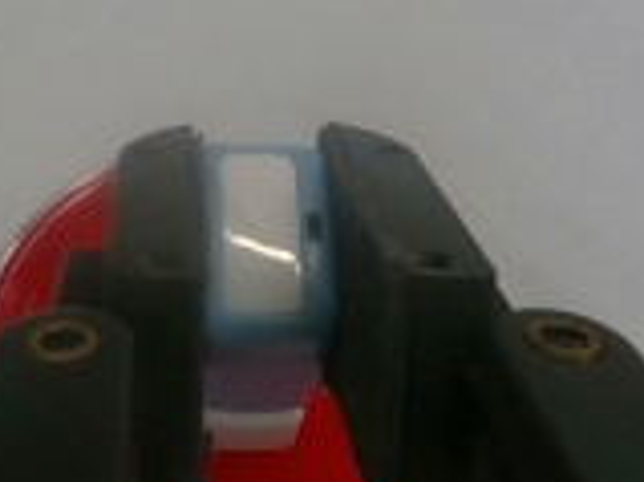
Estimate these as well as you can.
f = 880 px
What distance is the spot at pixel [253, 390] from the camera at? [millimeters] I'd say 99 mm.
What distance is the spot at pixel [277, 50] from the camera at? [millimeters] I'd say 188 mm.
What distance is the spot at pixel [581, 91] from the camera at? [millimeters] I'd say 193 mm.
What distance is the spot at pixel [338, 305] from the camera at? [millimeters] I'd say 89 mm.
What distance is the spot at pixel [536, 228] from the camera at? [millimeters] I'd say 177 mm.
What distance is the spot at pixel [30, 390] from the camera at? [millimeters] I'd say 63 mm.
